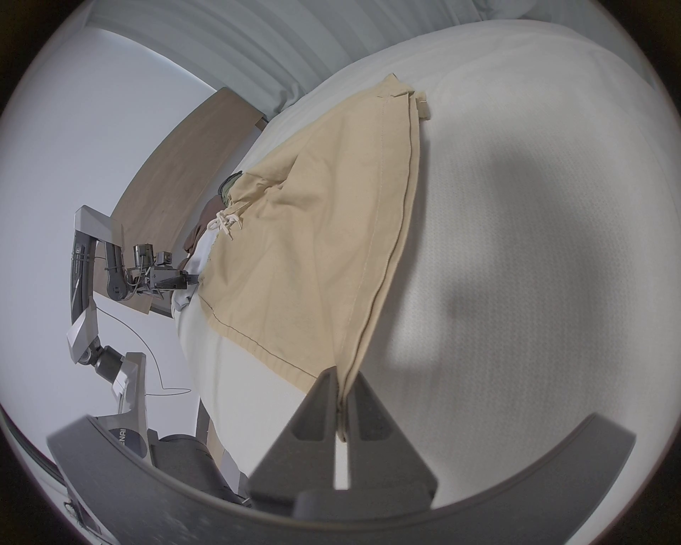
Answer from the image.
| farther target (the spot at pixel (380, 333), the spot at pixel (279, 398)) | the spot at pixel (279, 398) |
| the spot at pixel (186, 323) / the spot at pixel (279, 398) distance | 17.5in |
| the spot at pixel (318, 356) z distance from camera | 4.5in |
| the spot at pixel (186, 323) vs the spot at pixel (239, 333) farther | the spot at pixel (186, 323) |
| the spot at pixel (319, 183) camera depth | 6.2in |
